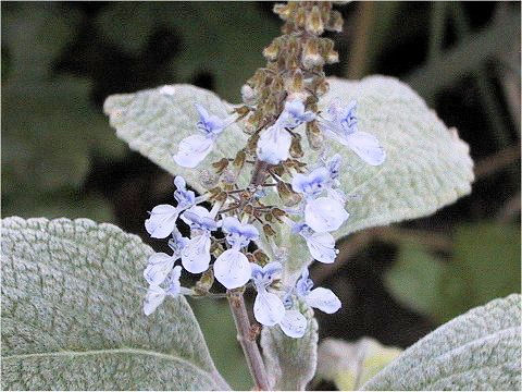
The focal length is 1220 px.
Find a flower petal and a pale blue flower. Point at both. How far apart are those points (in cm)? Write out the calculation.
Flower petal: pixel (324, 215), depth ≈ 23.3 cm
Pale blue flower: pixel (233, 256), depth ≈ 23.4 cm
Difference in the image plane ≈ 1.9 cm
Depth difference = 23.4 − 23.3 = 0.1 cm
Total distance = √(difference in the image plane² + depth difference²) = √(1.9² + 0.1²) = 1.9 cm
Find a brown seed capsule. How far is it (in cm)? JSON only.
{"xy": [314, 135], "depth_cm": 23.8}
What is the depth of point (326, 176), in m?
0.234
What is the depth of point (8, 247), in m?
0.266
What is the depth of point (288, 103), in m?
0.229
